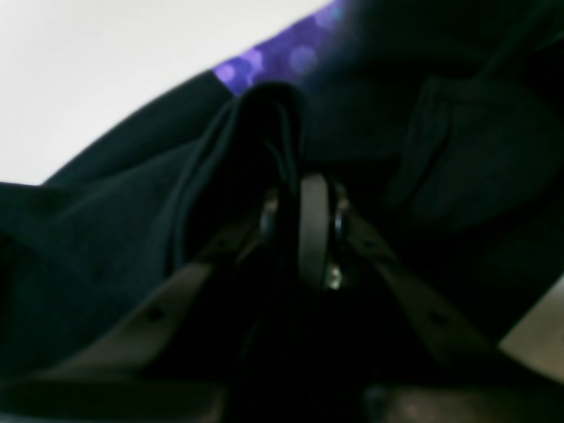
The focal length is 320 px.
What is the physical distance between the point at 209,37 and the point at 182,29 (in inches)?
0.70

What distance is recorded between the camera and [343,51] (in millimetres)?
158

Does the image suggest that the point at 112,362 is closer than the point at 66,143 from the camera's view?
Yes

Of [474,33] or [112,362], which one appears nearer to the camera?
[112,362]

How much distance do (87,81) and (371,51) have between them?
0.16 m

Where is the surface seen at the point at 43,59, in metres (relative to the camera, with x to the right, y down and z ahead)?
(-0.137, -0.087, 0.189)

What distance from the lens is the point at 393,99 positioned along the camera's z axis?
0.16m

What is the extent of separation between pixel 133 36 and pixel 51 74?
50 mm

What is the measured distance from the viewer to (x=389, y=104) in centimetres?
15.6

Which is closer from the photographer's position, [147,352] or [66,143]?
[147,352]

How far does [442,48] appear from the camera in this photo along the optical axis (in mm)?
159

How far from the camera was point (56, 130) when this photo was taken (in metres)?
0.18

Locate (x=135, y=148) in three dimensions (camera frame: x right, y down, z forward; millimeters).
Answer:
(-69, -30, 155)

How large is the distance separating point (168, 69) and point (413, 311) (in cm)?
18.4

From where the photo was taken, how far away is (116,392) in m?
0.04

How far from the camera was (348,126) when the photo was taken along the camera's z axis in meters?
0.15

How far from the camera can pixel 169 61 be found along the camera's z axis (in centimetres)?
18.8

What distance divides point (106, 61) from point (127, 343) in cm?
18.7

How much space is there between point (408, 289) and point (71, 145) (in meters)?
0.18

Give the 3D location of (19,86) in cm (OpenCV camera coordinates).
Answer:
(-14.7, -7.0, 18.5)

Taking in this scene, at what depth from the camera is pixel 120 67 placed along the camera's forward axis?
0.19 metres
